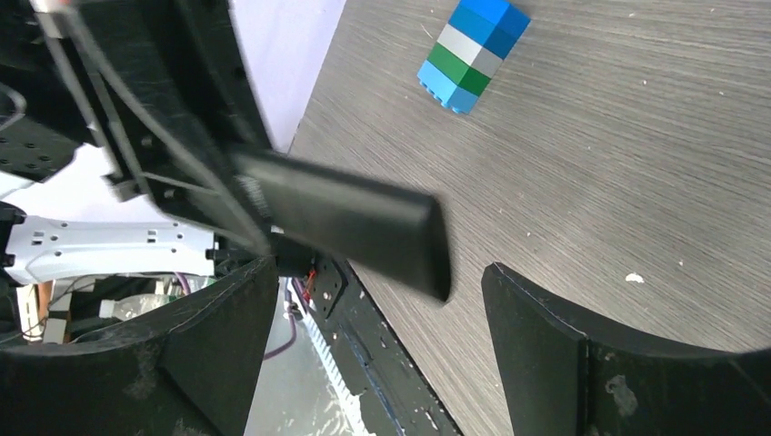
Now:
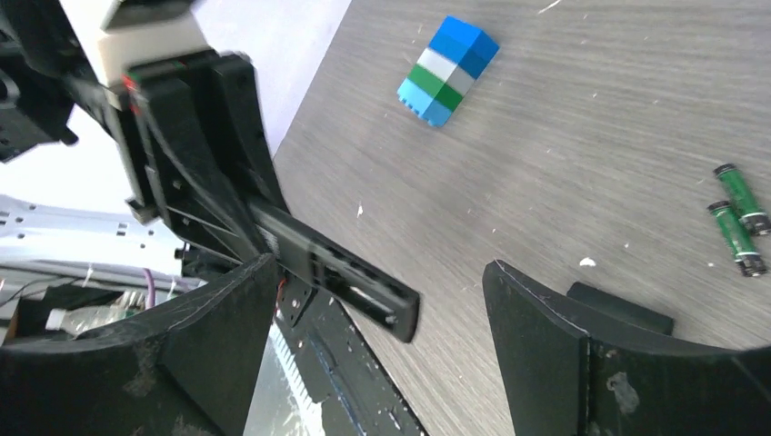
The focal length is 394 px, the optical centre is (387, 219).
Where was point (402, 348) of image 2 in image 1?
[435, 349]
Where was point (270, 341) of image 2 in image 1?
[305, 330]
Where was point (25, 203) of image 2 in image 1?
[56, 222]
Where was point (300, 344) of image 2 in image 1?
[334, 336]
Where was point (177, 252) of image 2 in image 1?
[208, 252]
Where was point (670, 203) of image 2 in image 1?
[736, 218]
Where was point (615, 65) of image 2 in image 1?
[672, 46]
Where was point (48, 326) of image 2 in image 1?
[101, 315]
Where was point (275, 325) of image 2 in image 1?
[308, 315]
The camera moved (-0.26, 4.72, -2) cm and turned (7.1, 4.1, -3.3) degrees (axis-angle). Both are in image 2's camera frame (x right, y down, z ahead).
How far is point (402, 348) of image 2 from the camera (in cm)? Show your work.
Match in image 1: (435, 349)
Lens distortion: small
Corrected for the turn = (435, 349) rotated by (-7.1, -4.1, 3.3) degrees = (399, 407)
Shift in y = 407 - 348 = 59 px
Pixels from centre = 407 - 219 = 188 px
Depth = (focal length * move down - pixels from centre * move ahead) / shift = (394 * 4.72 - 188 * (-2)) / 59 = (1859.68 - (-376)) / 59 = 2235.68 / 59 = 37.9 cm
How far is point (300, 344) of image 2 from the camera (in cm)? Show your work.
Match in image 1: (334, 336)
Lens distortion: small
Corrected for the turn = (334, 336) rotated by (-7.1, -4.1, 3.3) degrees = (293, 389)
Shift in y = 389 - 344 = 45 px
Pixels from centre = 389 - 219 = 170 px
Depth = (focal length * move down - pixels from centre * move ahead) / shift = (394 * 4.72 - 170 * (-2)) / 45 = (1859.68 - (-340)) / 45 = 2199.68 / 45 = 48.9 cm
